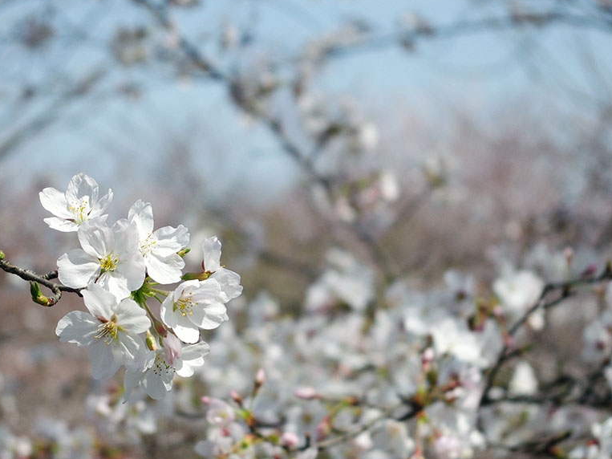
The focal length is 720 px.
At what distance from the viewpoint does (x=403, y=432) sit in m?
1.96

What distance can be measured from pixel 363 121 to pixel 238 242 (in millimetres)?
1128

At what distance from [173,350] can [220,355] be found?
177cm

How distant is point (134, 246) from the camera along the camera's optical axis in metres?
1.13

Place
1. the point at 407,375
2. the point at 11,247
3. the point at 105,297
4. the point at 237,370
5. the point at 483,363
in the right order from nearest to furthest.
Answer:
the point at 105,297
the point at 483,363
the point at 407,375
the point at 237,370
the point at 11,247

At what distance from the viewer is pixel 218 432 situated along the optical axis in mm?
1723

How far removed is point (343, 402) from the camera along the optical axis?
185cm

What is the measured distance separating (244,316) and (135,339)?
6.12 meters

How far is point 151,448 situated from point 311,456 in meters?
1.06

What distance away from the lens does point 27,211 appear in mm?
10922

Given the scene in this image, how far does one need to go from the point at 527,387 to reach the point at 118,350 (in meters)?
1.69

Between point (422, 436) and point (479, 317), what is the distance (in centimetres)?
43

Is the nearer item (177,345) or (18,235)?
(177,345)

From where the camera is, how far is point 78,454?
265 centimetres

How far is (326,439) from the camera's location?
6.64ft

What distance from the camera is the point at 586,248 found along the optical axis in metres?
3.23

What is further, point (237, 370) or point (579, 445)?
point (237, 370)

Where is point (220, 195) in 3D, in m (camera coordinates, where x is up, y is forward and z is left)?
(0.51, 10.87, 1.30)

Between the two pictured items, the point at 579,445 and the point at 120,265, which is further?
the point at 579,445

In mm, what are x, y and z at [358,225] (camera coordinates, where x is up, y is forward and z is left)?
(20, 4358, -313)

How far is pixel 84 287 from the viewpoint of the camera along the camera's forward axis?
1.11m

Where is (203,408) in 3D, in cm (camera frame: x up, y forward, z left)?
(-65, 255, 37)

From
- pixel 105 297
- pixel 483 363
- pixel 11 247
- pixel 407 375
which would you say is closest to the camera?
pixel 105 297
